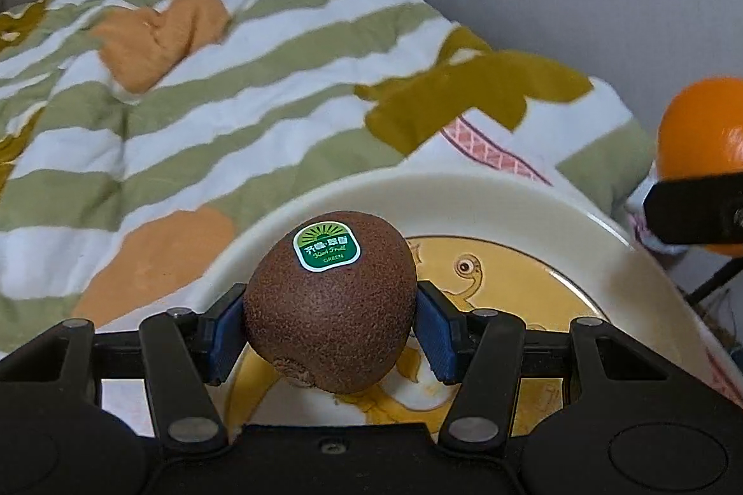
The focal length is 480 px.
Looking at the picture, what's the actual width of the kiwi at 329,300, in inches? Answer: 1.9
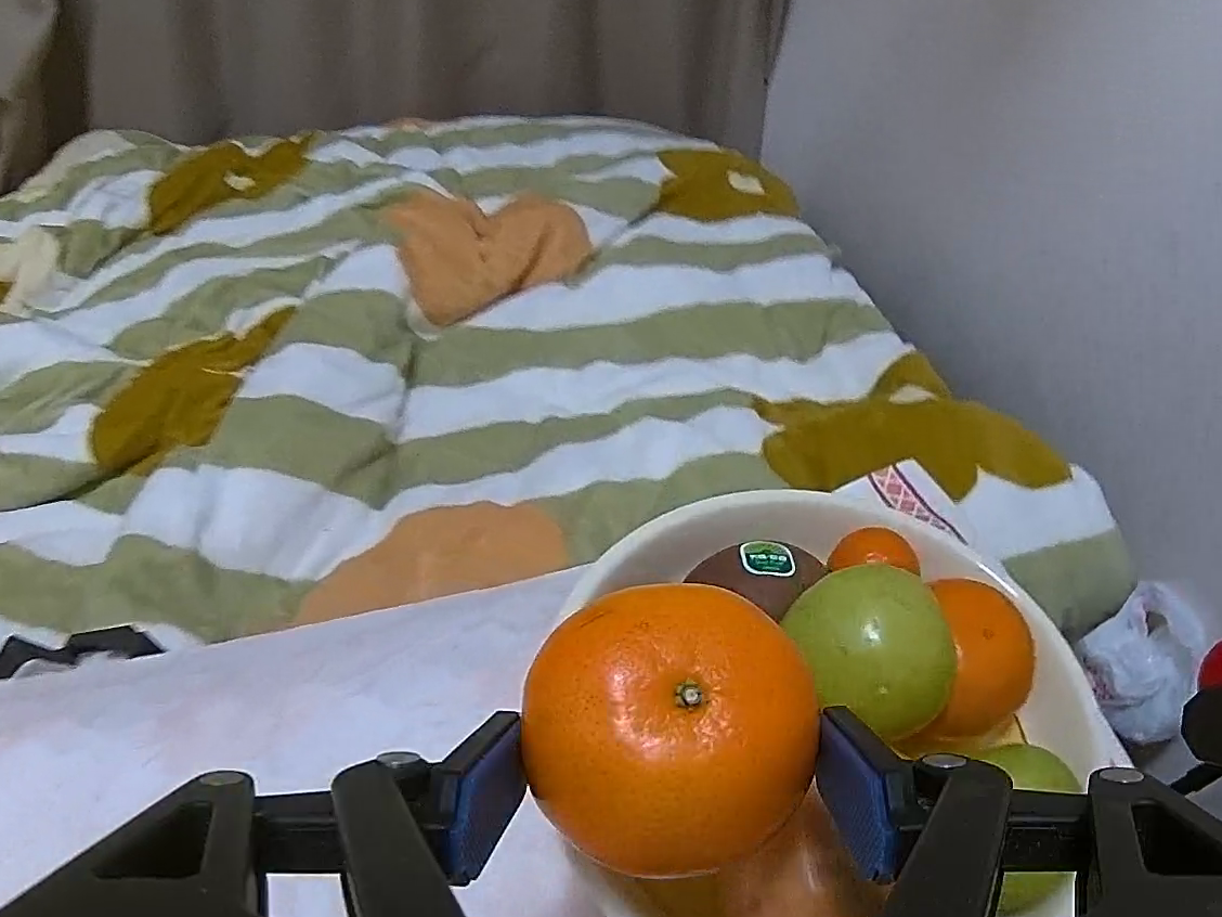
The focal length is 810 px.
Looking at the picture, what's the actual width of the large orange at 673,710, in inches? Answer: 2.0
